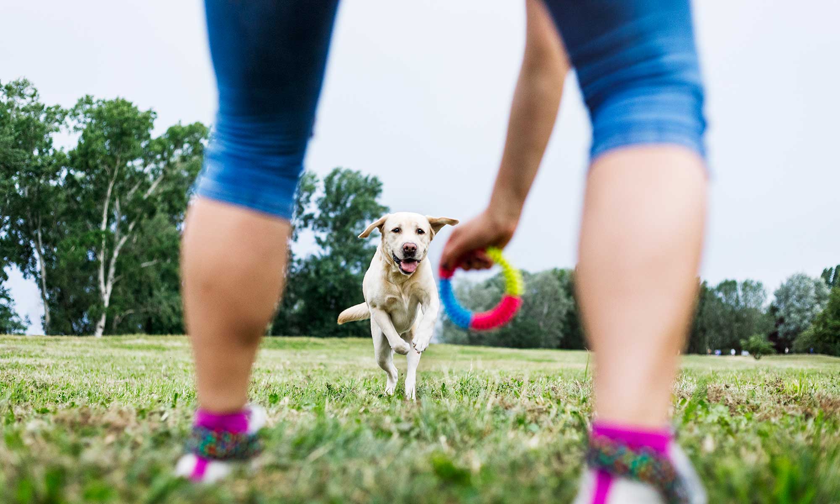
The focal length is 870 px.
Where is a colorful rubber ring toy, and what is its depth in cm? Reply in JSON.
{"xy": [495, 311], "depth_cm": 156.2}
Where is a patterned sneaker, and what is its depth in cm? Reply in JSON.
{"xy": [221, 443], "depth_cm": 105.9}
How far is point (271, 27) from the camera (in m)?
1.063
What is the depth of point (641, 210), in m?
0.955
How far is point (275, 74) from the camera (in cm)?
108.5
